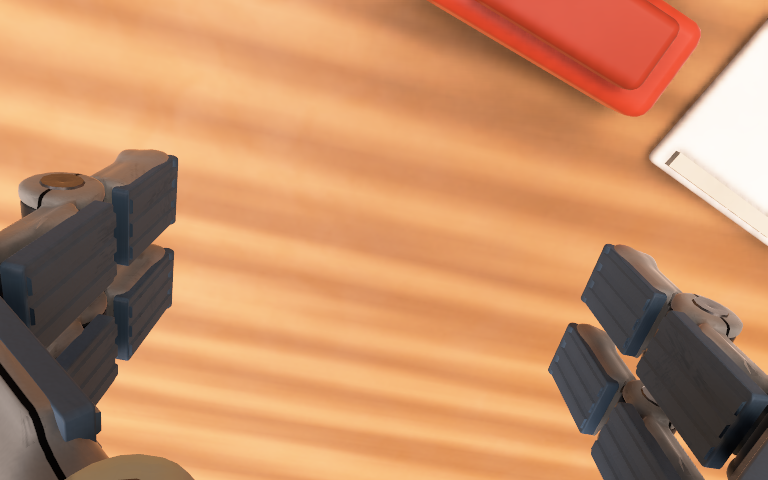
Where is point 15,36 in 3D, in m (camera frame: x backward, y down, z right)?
(-0.236, -0.096, -0.173)

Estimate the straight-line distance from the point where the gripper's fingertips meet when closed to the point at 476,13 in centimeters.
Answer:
12.2

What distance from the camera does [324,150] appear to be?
262mm

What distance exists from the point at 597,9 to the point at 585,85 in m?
0.037

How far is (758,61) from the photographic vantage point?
239 mm

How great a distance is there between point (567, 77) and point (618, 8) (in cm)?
3.5

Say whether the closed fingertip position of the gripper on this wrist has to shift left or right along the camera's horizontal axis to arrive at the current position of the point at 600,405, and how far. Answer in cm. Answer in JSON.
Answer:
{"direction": "right", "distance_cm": 5.9}

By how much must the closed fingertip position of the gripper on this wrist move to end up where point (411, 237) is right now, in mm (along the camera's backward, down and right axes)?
(-136, -11, 16)

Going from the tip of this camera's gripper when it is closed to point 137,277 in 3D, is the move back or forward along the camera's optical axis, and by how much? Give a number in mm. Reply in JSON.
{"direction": "back", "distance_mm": 21}

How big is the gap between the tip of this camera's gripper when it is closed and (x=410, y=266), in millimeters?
145

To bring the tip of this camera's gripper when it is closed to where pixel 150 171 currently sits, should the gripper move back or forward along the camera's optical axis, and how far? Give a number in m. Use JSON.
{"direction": "back", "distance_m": 0.029}

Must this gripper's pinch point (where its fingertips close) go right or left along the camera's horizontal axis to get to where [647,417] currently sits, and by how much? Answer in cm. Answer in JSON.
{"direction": "right", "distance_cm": 6.4}

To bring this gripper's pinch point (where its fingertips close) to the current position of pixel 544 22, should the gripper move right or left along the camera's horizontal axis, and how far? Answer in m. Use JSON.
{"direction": "right", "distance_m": 0.061}

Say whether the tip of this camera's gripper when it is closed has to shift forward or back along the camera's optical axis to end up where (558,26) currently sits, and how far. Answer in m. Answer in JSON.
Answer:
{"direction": "forward", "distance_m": 0.042}

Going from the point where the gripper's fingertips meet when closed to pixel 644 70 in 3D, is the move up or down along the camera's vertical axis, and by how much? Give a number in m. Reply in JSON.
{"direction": "up", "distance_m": 0.077}

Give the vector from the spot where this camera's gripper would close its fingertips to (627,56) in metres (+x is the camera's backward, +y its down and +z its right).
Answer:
(-0.047, -0.082, 0.095)

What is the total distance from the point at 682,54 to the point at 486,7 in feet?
0.286

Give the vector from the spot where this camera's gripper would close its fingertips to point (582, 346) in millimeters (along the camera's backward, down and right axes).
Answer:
(2, 21, 58)

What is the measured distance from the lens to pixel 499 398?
33.7 centimetres

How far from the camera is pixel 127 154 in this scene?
0.123m
